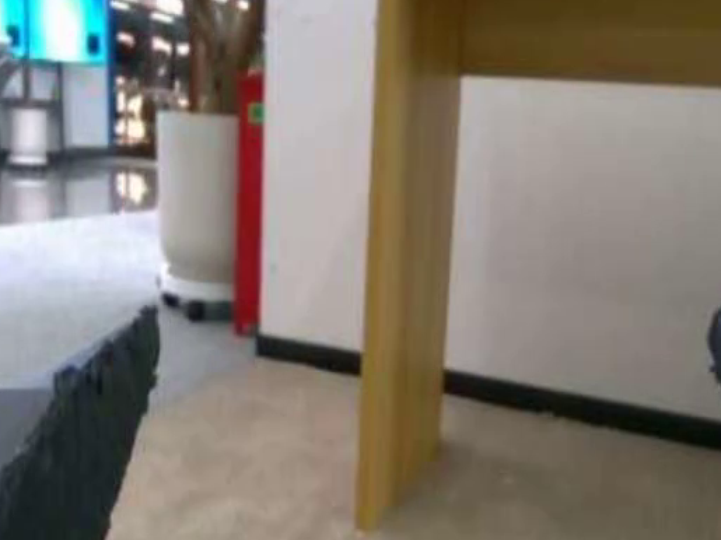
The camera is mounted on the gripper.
distance from the surface at (294, 456) to the surface at (430, 302) is roughly thirty-three centimetres
Comparing how far the surface at (256, 55) and the surface at (294, 456) are from the camera, the nearer is the surface at (294, 456).
Looking through the camera, the surface at (430, 302) is about one hundred twenty-one centimetres away.
Between the surface at (249, 161) and the surface at (193, 190), the distance is twenty-one centimetres.
The surface at (249, 161) is at a depth of one hundred ninety-one centimetres.
